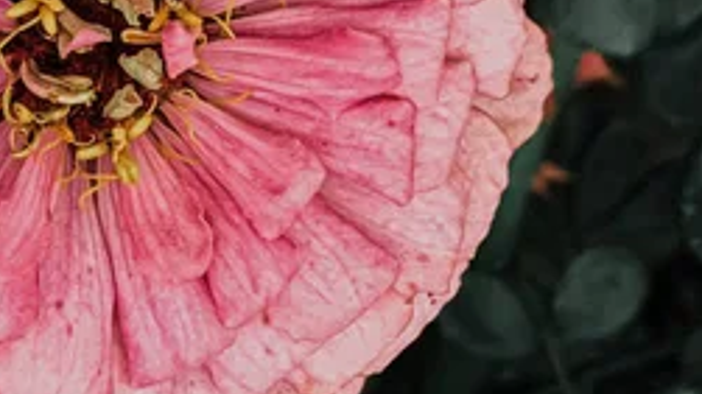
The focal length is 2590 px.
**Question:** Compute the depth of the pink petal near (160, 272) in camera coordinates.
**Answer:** 24.6 centimeters.

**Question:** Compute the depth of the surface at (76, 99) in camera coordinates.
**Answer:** 25.6 centimeters.

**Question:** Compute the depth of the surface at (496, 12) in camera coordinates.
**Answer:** 24.8 centimeters.

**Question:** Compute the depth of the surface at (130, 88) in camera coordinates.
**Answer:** 26.0 centimeters.

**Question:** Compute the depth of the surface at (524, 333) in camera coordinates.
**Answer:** 30.8 centimeters.

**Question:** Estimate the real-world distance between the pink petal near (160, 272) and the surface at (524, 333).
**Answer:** 7.8 centimeters.

